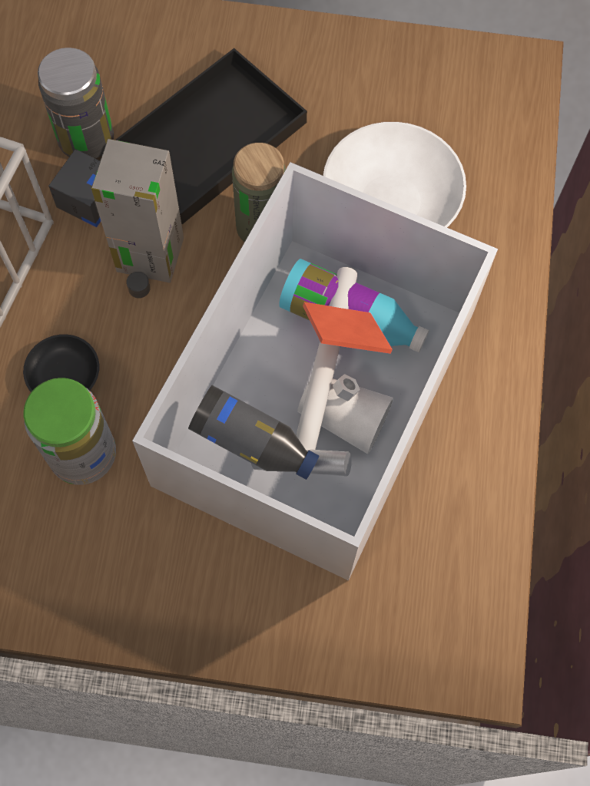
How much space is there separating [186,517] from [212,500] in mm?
85

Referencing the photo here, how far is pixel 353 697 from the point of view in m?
1.21

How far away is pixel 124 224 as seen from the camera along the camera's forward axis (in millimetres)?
1269

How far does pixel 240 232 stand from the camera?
139.0 cm

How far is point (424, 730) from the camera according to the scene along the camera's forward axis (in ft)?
3.15

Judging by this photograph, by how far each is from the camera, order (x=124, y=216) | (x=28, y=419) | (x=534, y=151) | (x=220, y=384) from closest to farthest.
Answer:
(x=28, y=419)
(x=124, y=216)
(x=220, y=384)
(x=534, y=151)

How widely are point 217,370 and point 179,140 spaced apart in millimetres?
351

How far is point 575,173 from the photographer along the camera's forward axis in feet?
5.91

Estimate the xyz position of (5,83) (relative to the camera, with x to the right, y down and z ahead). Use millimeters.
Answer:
(-400, -429, 1499)

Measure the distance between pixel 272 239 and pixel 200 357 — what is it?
186mm

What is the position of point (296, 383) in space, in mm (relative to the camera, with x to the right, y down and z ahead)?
(1, -12, 1339)

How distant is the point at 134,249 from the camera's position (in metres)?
1.32

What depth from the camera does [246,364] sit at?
1348 millimetres

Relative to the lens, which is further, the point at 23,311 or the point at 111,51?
the point at 111,51

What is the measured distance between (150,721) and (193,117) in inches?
31.15

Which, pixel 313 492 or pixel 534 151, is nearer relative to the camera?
pixel 313 492

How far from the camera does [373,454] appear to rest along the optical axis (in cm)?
130.7
